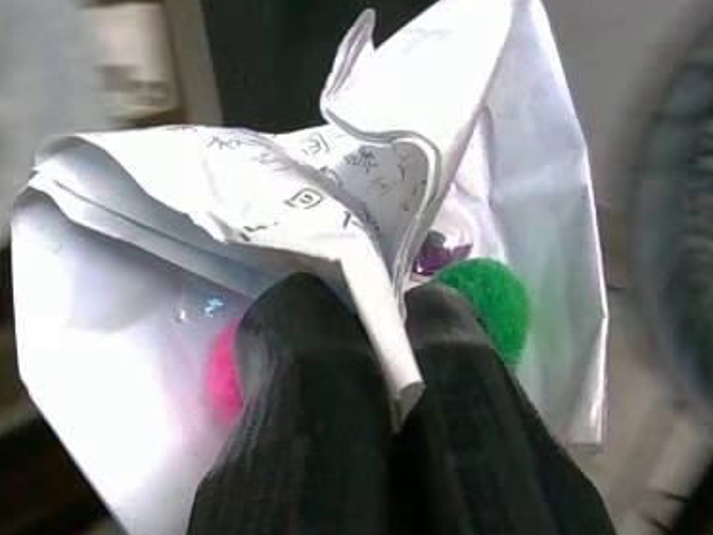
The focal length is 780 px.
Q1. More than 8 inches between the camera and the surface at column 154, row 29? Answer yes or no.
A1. Yes.

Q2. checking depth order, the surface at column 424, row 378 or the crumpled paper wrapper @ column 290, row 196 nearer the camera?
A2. The surface at column 424, row 378.

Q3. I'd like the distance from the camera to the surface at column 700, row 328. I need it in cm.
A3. About 34.4 centimetres.

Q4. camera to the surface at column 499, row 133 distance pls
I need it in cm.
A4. About 13.7 centimetres.

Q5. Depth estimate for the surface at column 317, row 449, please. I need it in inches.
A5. About 2.4 inches.

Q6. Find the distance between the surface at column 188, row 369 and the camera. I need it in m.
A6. About 0.117 metres.

